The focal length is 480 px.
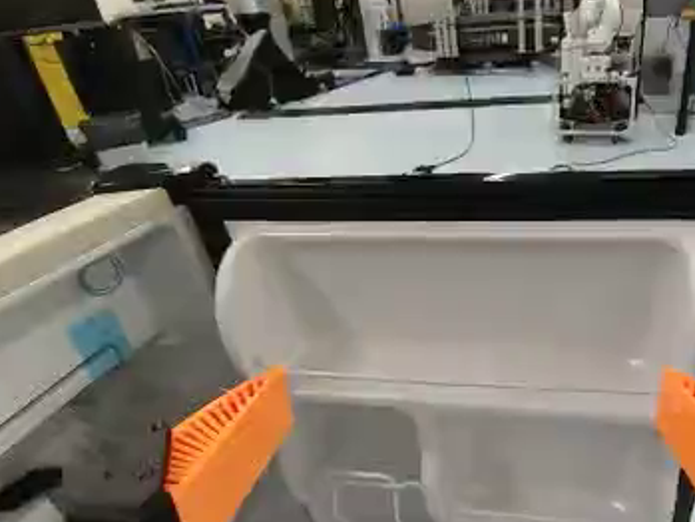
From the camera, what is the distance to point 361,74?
6.659 metres

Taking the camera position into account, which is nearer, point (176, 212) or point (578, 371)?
point (578, 371)

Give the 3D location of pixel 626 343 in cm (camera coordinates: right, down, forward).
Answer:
(22.1, 6.6, 34.1)

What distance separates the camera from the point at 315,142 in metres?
4.012

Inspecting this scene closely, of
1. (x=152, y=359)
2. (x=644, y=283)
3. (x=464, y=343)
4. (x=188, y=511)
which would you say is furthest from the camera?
(x=152, y=359)

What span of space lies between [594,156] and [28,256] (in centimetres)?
294.8

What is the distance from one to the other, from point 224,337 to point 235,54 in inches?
225.03

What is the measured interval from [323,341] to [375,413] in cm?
8.2

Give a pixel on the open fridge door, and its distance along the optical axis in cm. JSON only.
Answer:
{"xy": [498, 196], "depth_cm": 33.1}

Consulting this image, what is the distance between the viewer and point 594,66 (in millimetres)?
2772

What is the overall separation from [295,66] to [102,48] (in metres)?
1.984

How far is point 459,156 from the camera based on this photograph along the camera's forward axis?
3.132m

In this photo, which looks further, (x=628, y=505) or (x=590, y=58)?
(x=590, y=58)

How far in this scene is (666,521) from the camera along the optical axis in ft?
1.276

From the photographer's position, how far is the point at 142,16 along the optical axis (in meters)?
6.075

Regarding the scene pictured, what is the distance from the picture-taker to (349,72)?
692.6 cm

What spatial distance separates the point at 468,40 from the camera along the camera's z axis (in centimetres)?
617.0

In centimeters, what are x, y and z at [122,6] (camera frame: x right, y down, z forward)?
(-262.5, -309.1, 673.4)
